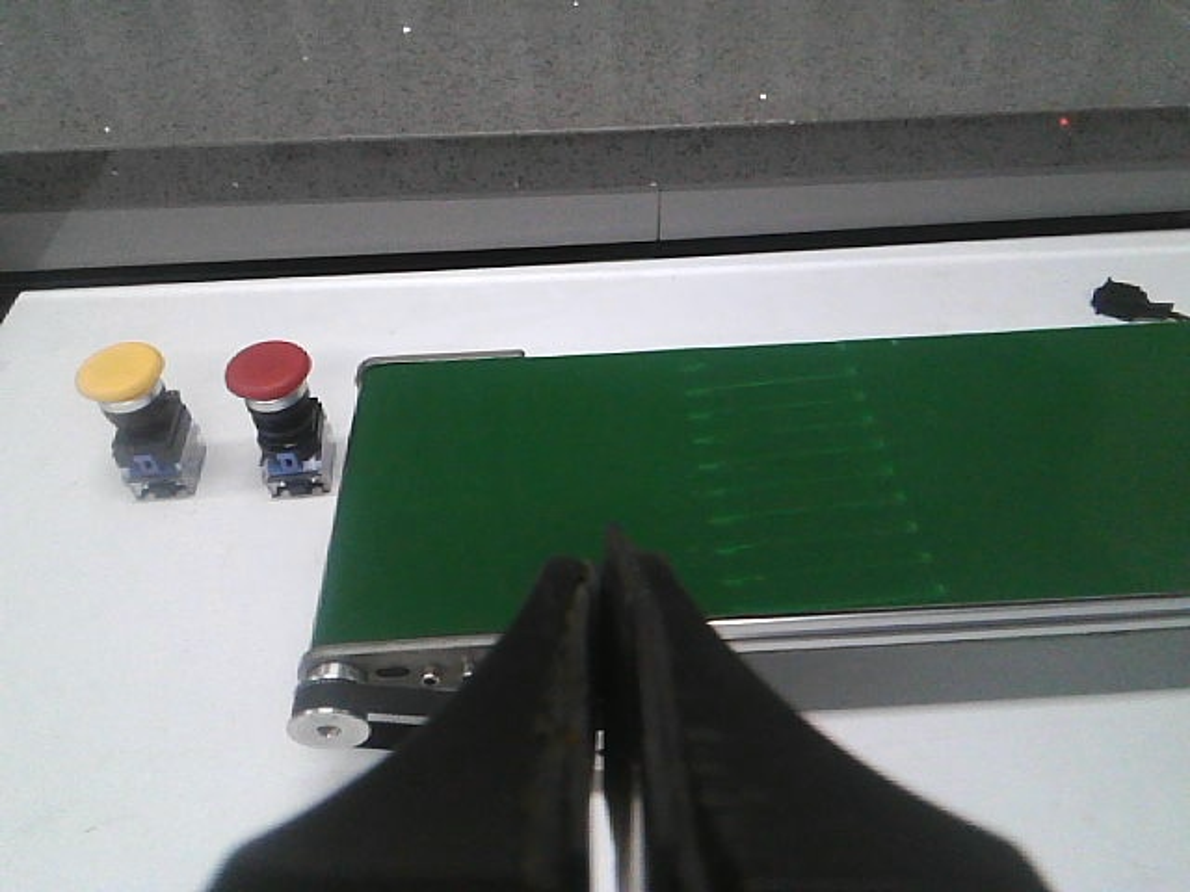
- Would you need to subtract from the red button seen at (266, 370)'s x-coordinate to reach the centre's x? Format: JSON
- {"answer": "no"}
- Suppose the image is cut down the middle and the two halves trade places. Would the red button seen at (266, 370) then sit in the left-hand half? Format: JSON
- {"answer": "no"}
